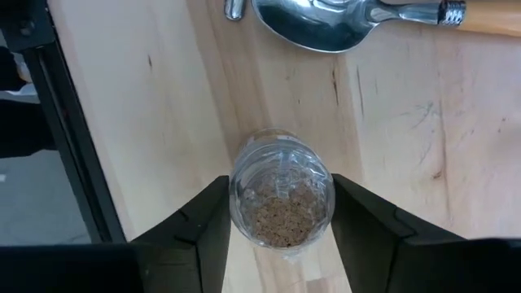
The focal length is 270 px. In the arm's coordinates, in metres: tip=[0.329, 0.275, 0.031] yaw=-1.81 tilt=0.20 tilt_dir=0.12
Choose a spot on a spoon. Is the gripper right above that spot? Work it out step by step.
Spoon: at (326, 25)
Where the gripper would land: (284, 190)
Gap right in the picture ≈ 0.020 m
Gap up in the picture ≈ 0.072 m
Picture right, in the arm's axes = (cos(yaw), sin(yaw)) = (cos(-1.81), sin(-1.81)) = (-0.237, -0.972)
Picture up, in the arm's axes = (-sin(yaw), cos(yaw)) = (0.972, -0.237)
Move = gap right × picture right + gap up × picture up = 0.020 × (-0.237, -0.972) + 0.072 × (0.972, -0.237) = (0.065, -0.037) m
Target = tip + move = (0.329, 0.275) + (0.065, -0.037) = (0.394, 0.238) m
Length of the move = √(0.065² + (-0.037)²) = 0.075 m
Lined up (within 0.02 m)? 0.075 ≥ 0.02, so no
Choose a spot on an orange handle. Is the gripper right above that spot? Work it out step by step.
Orange handle: at (492, 17)
Where the gripper would land: (284, 190)
Gap right in the picture ≈ 0.102 m
Gap up in the picture ≈ 0.076 m
Picture right, in the arm's axes = (cos(yaw), sin(yaw)) = (cos(-1.81), sin(-1.81)) = (-0.237, -0.972)
Picture up, in the arm's axes = (-sin(yaw), cos(yaw)) = (0.972, -0.237)
Move = gap right × picture right + gap up × picture up = 0.102 × (-0.237, -0.972) + 0.076 × (0.972, -0.237) = (0.050, -0.117) m
Target = tip + move = (0.329, 0.275) + (0.050, -0.117) = (0.379, 0.158) m
Length of the move = √(0.050² + (-0.117)²) = 0.127 m
Lined up (within 0.02 m)? 0.127 ≥ 0.02, so no
